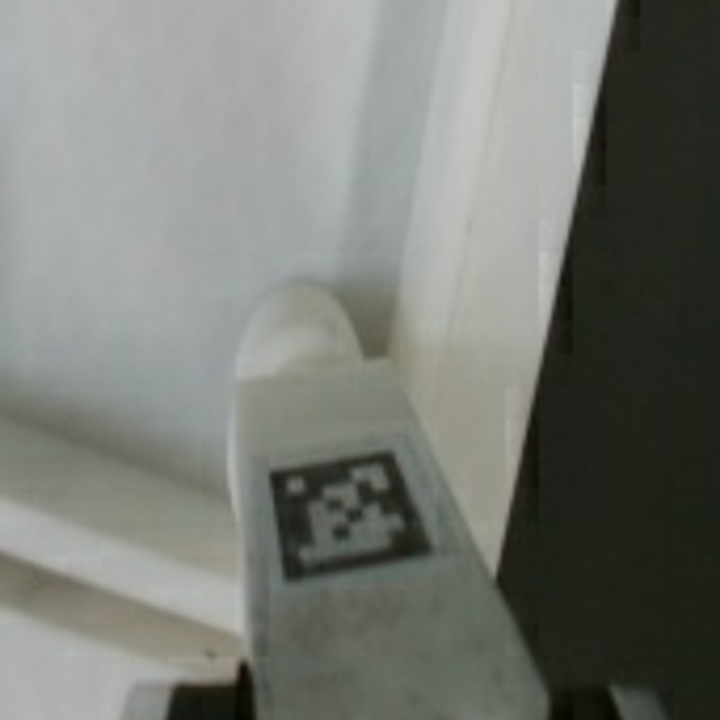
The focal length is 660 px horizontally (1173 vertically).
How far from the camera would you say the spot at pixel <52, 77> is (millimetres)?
about 142 mm

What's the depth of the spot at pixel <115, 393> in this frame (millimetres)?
about 154 mm

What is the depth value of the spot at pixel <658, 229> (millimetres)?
about 176 mm

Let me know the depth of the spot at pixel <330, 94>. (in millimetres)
about 153 mm

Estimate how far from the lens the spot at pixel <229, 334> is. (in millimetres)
about 157 mm

